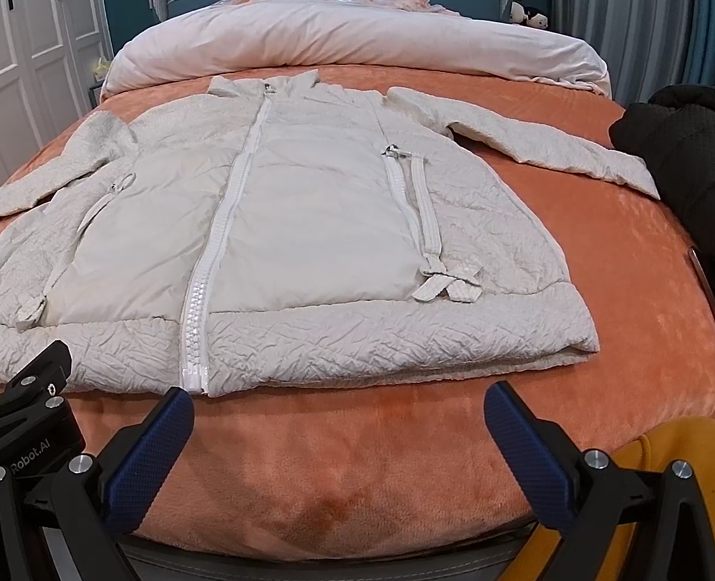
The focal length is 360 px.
1. How far away from the viewer does the surface at column 473, row 541 sit, in cm?
15.7
2. hey which is further back, the surface at column 199, row 148 or the surface at column 269, row 231
surface at column 199, row 148
3. How much farther from the viewer is the surface at column 625, row 215 than the surface at column 549, row 460, in cm?
27.9
4. If you stretched a string from the surface at column 625, row 215 straight to the surface at column 195, row 276, how long would it be, in cm?
47.3
5. What's the camera depth reading for the surface at column 216, row 464, in cm?
16.8
